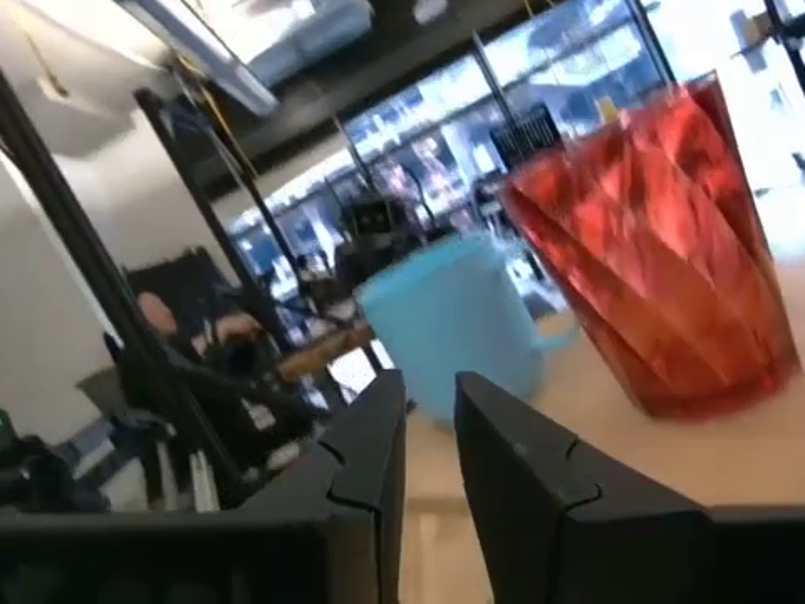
how long is the red tumbler 11.3 centimeters
Distance of the red tumbler from the lens? 18.7 centimeters
